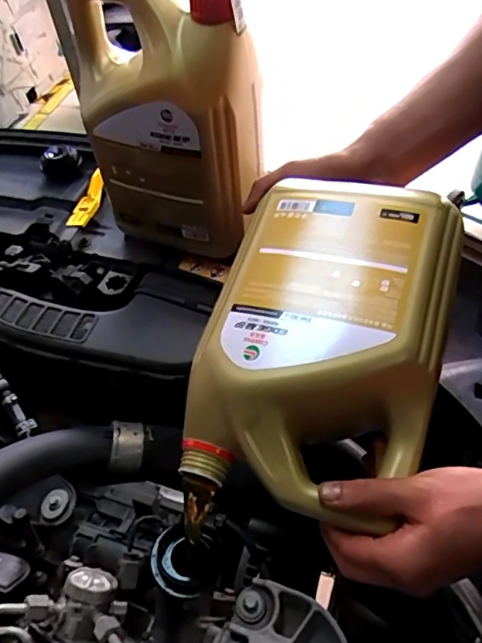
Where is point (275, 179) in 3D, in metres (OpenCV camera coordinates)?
(0.032, -0.132, 0.480)

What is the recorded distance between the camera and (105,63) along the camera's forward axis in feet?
1.687

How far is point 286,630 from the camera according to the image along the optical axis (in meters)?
0.437

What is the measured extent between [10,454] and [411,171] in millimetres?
469

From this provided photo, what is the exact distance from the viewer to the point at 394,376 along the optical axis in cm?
36.1

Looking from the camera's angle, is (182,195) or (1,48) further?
(1,48)

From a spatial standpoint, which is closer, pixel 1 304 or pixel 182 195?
pixel 182 195

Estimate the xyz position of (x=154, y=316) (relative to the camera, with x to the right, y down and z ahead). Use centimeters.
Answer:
(-10.3, -0.6, 60.8)

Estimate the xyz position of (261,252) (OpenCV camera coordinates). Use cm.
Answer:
(1.6, -5.7, 42.3)

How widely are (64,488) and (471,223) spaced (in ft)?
5.906

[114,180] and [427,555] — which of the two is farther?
[114,180]

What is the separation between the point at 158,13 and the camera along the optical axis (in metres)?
0.448

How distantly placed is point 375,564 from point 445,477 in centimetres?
7.1

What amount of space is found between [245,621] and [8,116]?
2.705 metres

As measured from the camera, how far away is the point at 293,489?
0.363 metres

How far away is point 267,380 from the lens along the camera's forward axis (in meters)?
0.361

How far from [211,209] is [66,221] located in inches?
9.57

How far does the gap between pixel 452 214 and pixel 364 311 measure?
0.122m

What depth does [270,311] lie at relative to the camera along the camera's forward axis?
39.1 centimetres

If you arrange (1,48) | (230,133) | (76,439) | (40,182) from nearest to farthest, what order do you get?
1. (230,133)
2. (76,439)
3. (40,182)
4. (1,48)

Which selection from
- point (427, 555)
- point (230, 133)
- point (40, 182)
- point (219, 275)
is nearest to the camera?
point (427, 555)

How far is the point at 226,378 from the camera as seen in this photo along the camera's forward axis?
14.35 inches

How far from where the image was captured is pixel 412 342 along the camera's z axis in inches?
14.13
